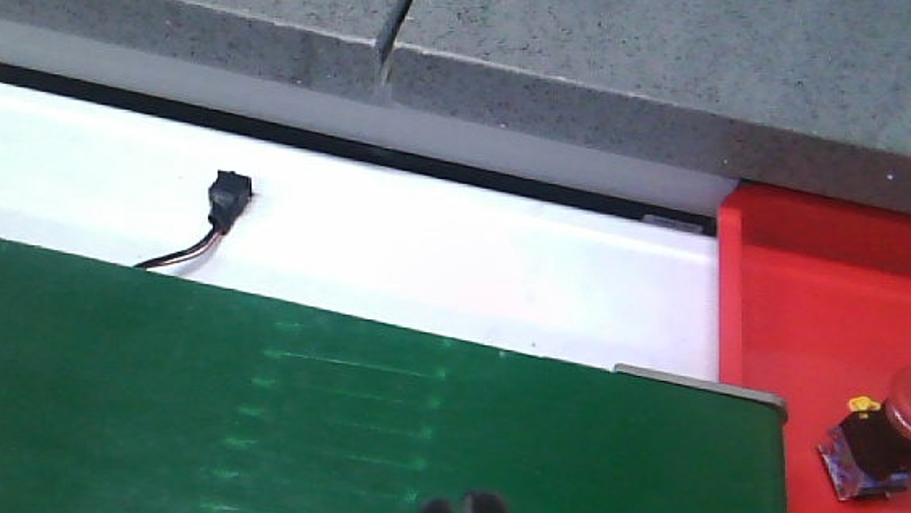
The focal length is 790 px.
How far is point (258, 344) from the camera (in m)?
0.35
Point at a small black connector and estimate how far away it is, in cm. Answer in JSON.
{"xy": [229, 192], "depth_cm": 47.9}
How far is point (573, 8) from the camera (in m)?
0.48
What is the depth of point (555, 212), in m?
0.51
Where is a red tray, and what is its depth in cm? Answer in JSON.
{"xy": [839, 292], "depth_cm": 48.8}
